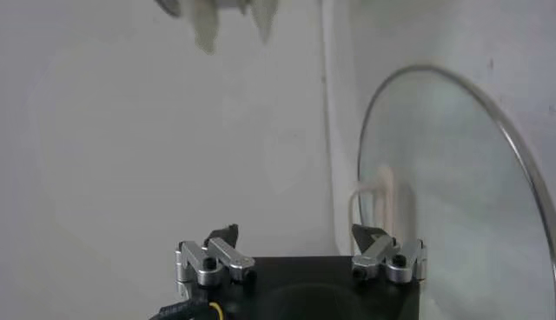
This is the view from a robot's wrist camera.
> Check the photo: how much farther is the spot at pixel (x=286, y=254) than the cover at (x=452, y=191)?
42.2 centimetres
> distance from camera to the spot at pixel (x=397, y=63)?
27.7 centimetres
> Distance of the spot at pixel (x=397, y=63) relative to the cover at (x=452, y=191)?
13.5 centimetres
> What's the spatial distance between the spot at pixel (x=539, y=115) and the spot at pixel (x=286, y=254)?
55.5 centimetres
